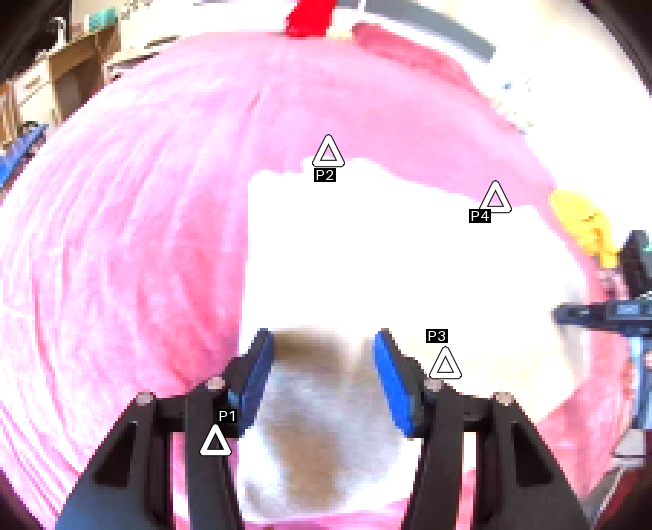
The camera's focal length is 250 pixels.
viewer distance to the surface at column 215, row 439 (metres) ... 0.051
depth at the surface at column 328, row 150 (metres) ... 0.256
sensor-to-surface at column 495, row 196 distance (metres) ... 0.306
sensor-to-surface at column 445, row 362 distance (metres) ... 0.144
